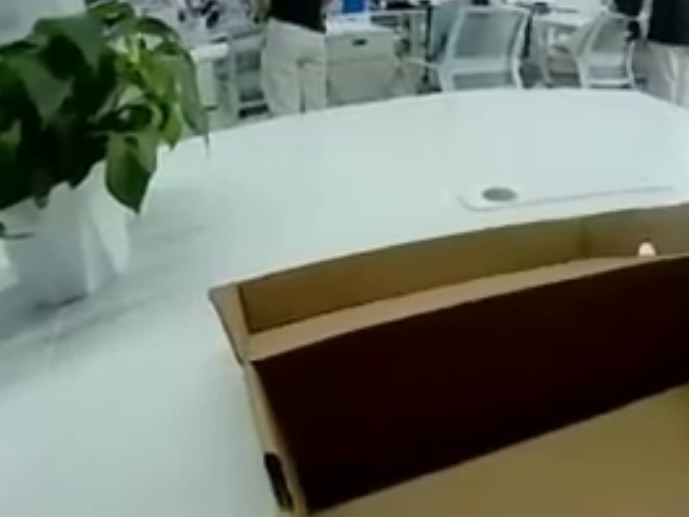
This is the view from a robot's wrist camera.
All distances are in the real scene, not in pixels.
The distance separating the spot at pixel (108, 312) and the spot at pixel (272, 450) is roughly 0.369m.
Looking through the camera, the spot at pixel (630, 37) is about 2.752m away.
Taking depth into account, the spot at pixel (170, 124) and the spot at pixel (606, 79) are 3.037m apart.
From the lens, the spot at pixel (606, 79) is about 2.921m away.
In the comparison between the spot at pixel (272, 450) and the spot at pixel (382, 335), the closer to the camera is the spot at pixel (272, 450).
The depth of the spot at pixel (108, 312) is 0.508m.
